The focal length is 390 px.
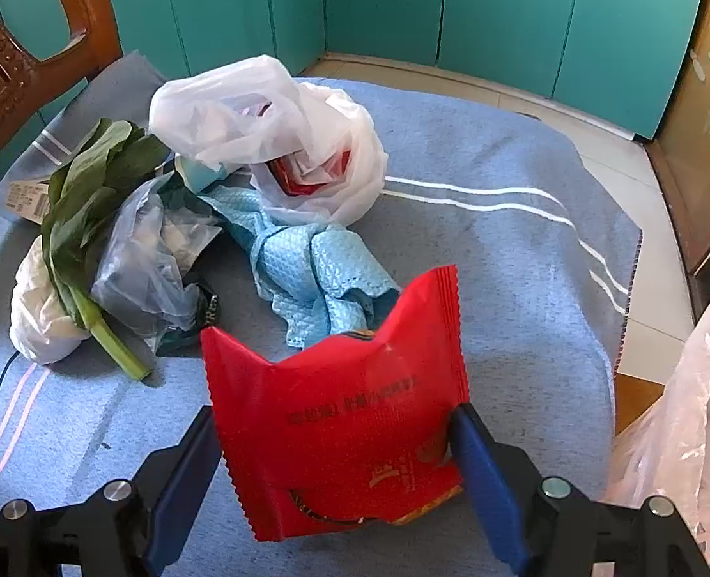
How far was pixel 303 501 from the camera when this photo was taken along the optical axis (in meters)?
0.10

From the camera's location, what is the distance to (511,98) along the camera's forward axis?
1.21 meters

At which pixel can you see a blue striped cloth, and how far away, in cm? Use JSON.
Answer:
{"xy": [473, 227], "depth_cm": 19.4}

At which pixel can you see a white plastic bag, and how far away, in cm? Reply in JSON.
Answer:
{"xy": [269, 131], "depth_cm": 13.0}

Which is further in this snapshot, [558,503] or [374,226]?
[374,226]

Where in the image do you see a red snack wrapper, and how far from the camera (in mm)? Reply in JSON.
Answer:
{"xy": [346, 406], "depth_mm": 94}

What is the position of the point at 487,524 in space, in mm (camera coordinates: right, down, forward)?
(31, 54, 76)

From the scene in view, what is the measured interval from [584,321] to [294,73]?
51.56 inches

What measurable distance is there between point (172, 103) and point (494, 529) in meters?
0.15

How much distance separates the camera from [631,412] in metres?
0.33

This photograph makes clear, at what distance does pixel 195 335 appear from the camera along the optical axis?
15.4 cm

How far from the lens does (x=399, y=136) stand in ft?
0.78

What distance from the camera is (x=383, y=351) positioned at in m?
0.10

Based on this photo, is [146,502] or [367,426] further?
[367,426]

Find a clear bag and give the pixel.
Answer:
(147, 265)

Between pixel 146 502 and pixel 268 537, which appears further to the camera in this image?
pixel 268 537

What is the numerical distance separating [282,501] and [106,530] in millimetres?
51

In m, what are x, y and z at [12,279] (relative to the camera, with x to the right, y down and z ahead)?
(-0.229, -0.010, 0.190)

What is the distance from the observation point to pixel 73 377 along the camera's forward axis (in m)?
0.15

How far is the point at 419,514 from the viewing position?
106 millimetres

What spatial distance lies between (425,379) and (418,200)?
0.13 m
